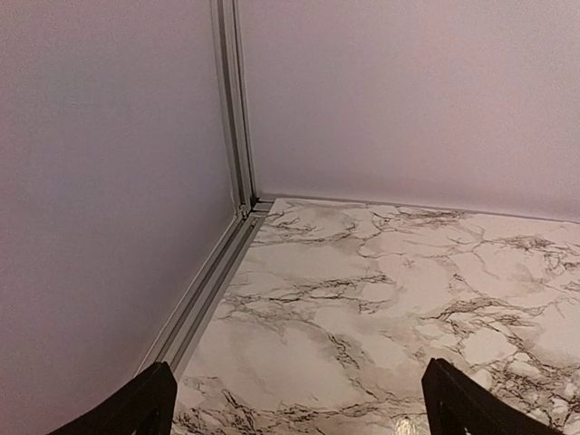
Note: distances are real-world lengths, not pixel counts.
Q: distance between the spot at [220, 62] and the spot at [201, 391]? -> 41.1 centimetres
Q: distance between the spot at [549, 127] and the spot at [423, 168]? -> 22.6 centimetres
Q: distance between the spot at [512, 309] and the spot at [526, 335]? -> 3.6 centimetres
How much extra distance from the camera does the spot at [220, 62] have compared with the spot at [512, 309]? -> 13.3 centimetres
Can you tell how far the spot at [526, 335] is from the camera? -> 23.0 centimetres
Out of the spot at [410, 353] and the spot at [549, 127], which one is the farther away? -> The spot at [549, 127]
